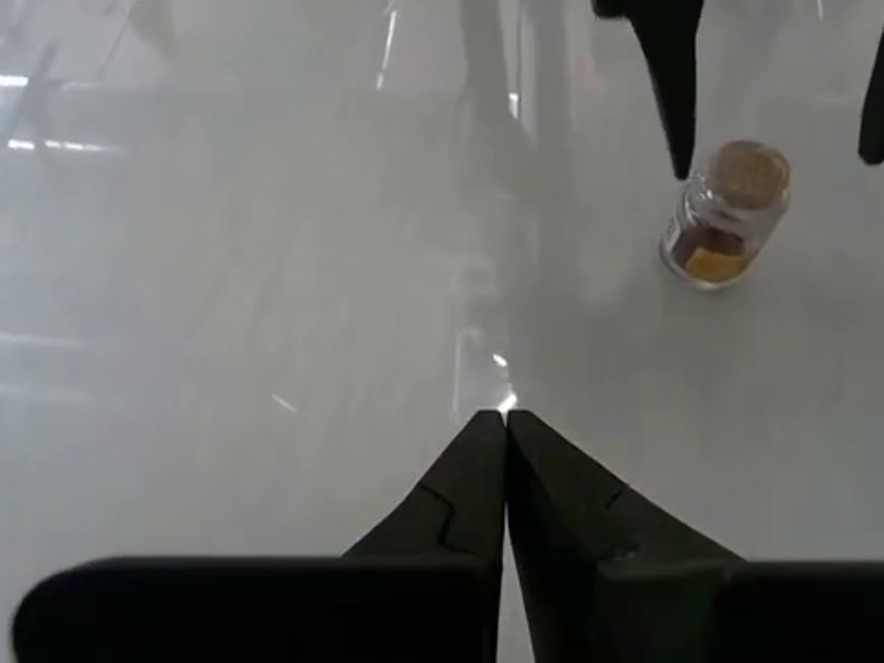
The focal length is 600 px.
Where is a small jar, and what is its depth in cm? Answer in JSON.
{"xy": [733, 203], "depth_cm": 23.4}
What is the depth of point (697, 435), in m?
0.249
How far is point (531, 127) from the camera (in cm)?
33.0
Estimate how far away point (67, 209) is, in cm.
30.8
